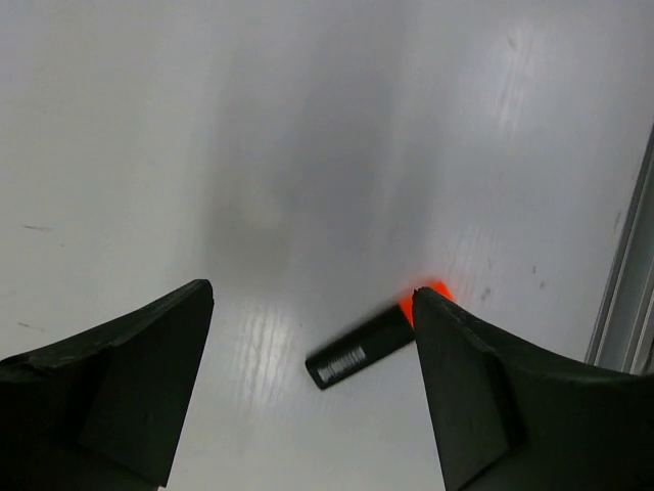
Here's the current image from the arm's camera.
Can you tell if the surface at (502, 170) is more than 5 inches away from the camera? Yes
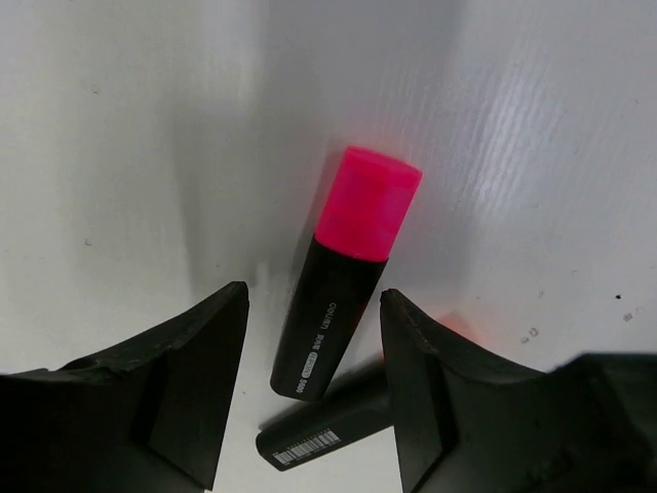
Can you tell if the surface at (325, 272) is more than 7 inches away from the camera? No
